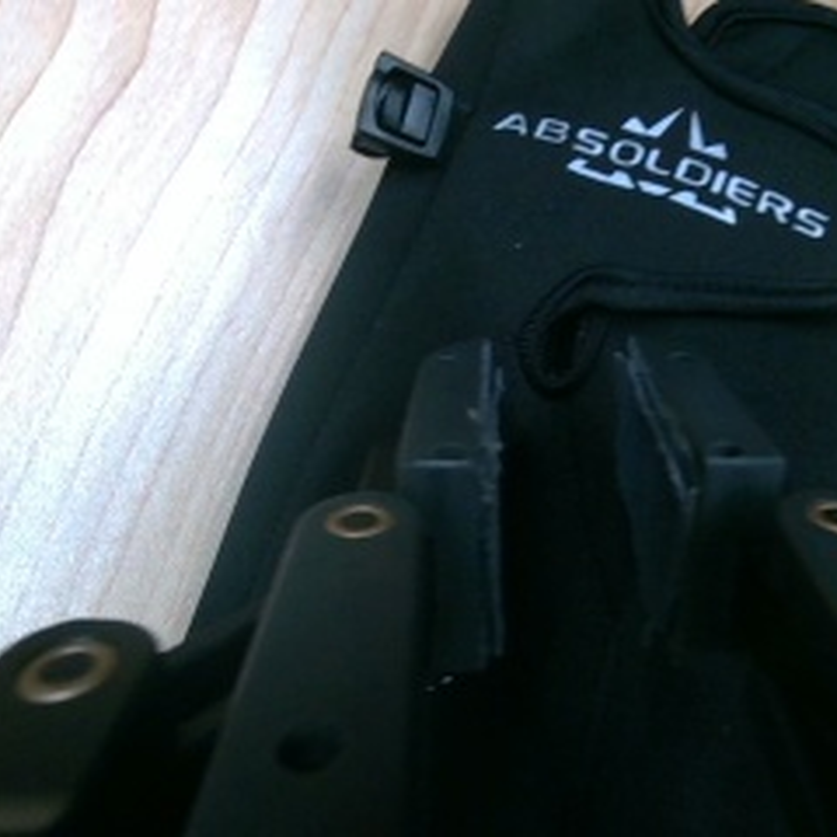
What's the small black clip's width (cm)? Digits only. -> 1.1
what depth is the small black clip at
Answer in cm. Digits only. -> 10.2
